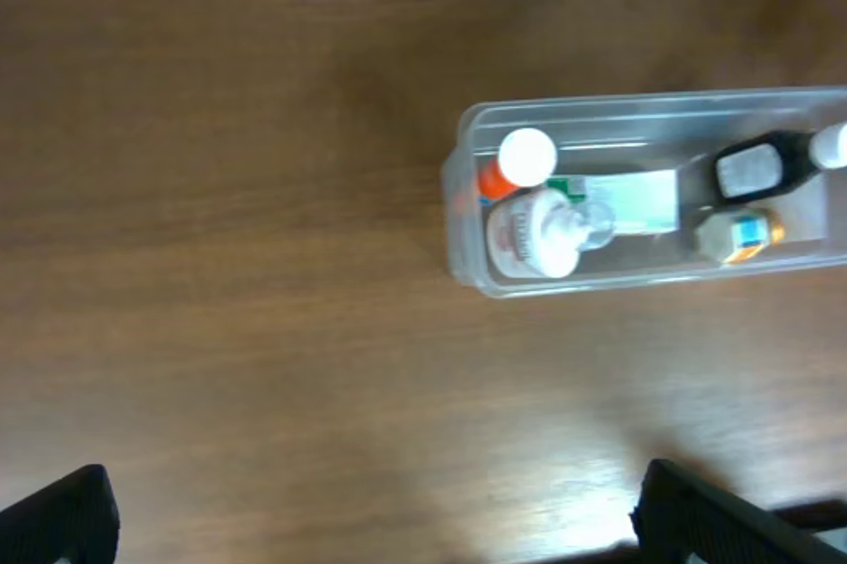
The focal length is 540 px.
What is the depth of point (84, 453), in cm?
42.1
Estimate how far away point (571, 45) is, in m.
0.48
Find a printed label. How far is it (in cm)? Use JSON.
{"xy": [749, 168], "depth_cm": 45.1}
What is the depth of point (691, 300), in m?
0.49
